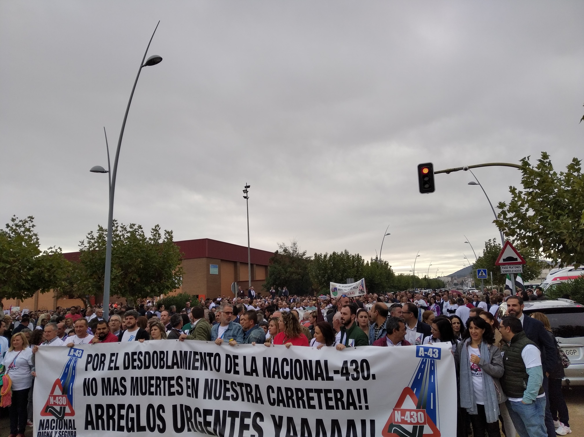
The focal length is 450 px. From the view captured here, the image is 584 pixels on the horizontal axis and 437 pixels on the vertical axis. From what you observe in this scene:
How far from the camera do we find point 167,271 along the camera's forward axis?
26.3 meters

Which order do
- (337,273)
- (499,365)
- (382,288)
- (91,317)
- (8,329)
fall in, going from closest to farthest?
(499,365)
(8,329)
(91,317)
(337,273)
(382,288)

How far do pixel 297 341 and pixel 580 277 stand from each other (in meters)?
19.4

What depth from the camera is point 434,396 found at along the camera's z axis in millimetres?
4977

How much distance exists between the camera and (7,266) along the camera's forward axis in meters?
21.2

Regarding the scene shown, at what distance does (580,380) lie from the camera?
7.12m

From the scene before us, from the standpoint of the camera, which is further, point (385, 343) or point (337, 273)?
point (337, 273)

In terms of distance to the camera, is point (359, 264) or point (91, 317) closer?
point (91, 317)

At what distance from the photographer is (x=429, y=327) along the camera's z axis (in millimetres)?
7000

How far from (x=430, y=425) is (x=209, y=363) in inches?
113

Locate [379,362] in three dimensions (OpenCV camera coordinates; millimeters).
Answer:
(1014, 1671, 5266)

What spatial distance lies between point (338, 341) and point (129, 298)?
2311 centimetres

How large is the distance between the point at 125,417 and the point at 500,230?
38.5ft

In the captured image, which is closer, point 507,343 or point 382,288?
point 507,343

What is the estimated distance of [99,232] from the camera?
85.8ft

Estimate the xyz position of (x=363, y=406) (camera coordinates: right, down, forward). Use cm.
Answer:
(83, 216, 520)

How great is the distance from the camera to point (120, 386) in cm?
630

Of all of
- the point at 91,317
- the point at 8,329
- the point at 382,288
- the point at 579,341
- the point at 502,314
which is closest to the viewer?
the point at 579,341

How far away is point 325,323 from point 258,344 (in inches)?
36.0

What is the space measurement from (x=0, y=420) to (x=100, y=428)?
11.6ft

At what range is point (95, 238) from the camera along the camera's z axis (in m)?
26.4

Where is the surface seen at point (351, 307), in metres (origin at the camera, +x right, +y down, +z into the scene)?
(0.85, 1.28, 6.51)

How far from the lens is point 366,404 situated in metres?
5.20
